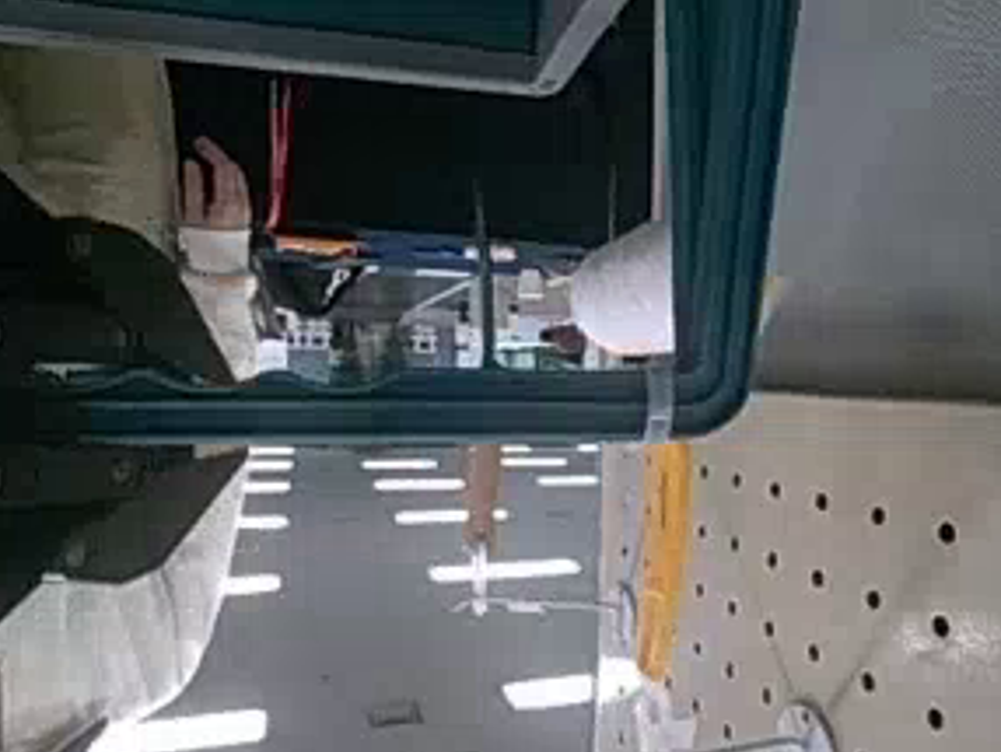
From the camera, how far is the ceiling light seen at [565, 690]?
That's 384.0 cm.
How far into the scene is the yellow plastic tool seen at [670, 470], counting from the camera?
26.0 cm, roughly.
